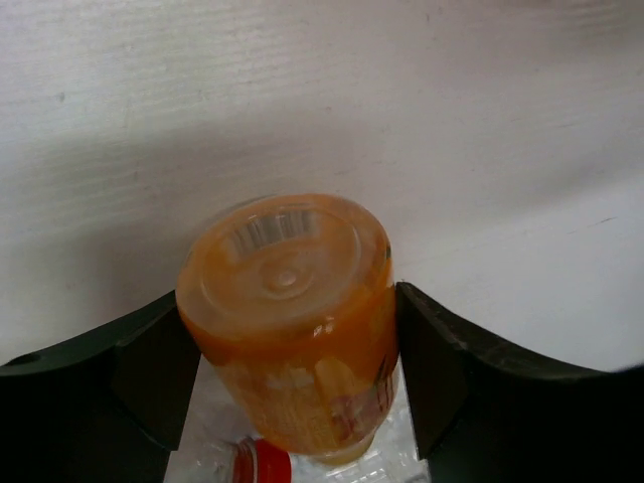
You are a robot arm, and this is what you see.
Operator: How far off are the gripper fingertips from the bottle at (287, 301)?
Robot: around 4.1 centimetres
